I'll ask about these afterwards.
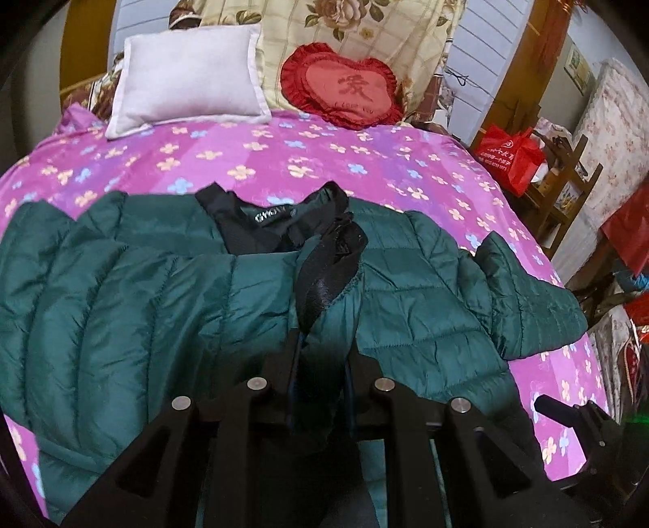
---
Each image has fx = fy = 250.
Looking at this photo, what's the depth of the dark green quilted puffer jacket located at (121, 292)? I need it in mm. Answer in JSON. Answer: {"answer_mm": 116}
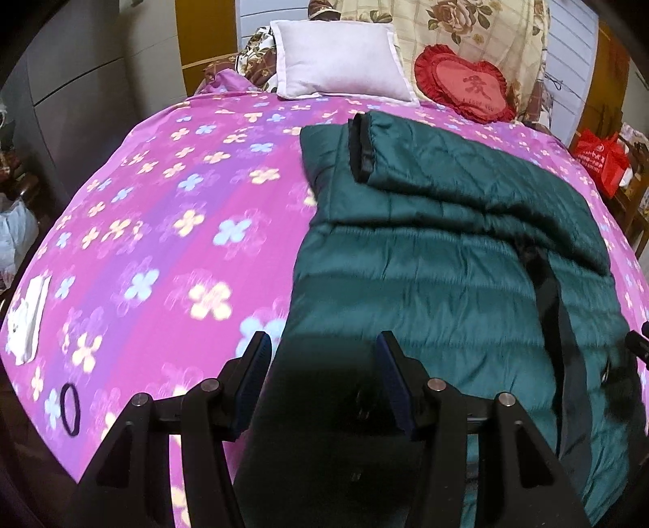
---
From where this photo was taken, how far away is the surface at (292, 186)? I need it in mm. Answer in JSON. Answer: {"answer_mm": 279}
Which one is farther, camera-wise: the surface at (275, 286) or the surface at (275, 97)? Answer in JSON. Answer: {"answer": "surface at (275, 97)"}
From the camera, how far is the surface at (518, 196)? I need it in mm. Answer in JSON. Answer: {"answer_mm": 170}
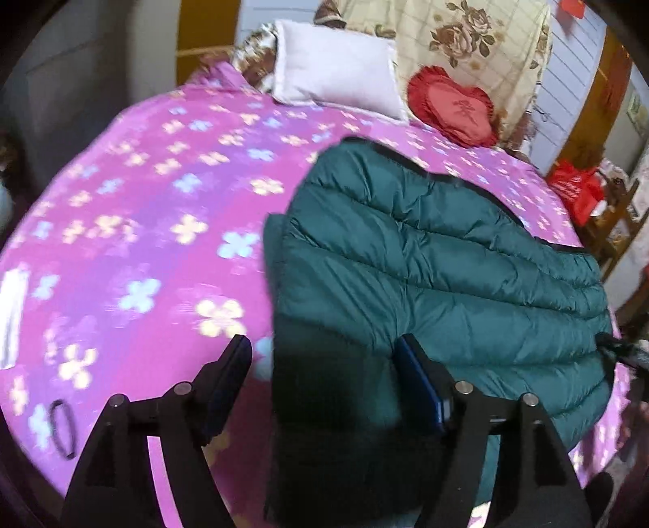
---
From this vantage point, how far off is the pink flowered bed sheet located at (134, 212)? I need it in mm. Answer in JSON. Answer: {"answer_mm": 232}
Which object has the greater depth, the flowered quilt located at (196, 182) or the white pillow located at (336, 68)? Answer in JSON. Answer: {"answer": "white pillow"}
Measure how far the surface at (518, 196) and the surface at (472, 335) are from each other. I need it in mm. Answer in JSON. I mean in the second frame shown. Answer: {"answer_mm": 140}
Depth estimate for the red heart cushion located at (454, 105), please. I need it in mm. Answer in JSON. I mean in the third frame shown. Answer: {"answer_mm": 727}
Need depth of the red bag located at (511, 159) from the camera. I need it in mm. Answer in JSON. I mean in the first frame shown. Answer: {"answer_mm": 812}
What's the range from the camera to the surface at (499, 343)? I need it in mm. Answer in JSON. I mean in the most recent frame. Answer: {"answer_mm": 117}
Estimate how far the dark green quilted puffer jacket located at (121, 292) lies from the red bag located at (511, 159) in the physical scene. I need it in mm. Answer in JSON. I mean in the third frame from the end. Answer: {"answer_mm": 1312}
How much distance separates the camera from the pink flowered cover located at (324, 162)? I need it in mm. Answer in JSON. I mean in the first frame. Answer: {"answer_mm": 414}
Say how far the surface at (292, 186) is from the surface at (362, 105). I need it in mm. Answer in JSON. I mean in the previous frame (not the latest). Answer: {"answer_mm": 405}
